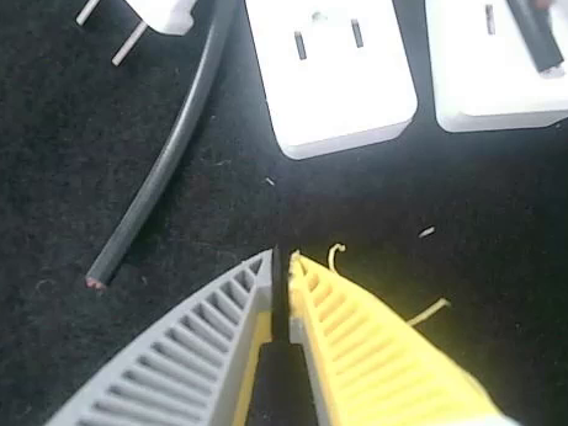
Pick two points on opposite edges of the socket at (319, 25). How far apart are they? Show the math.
Physical size: about 3.1 cm
Edge pixels: (254, 40), (393, 8)
Size in pixels = sqrt((393 - 254)^2 + (40 - 8)^2) = 143 px
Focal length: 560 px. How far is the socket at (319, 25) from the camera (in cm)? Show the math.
Distance = focal length * physical size / size in pixels = 560 * 3.1 / 143 = 12.1 cm
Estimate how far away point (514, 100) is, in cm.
11.8
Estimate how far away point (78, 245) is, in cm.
13.0
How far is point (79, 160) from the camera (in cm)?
13.1
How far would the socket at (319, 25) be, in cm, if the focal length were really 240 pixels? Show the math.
Distance = focal length * physical size / size in pixels = 240 * 3.1 / 143 = 5.2 cm
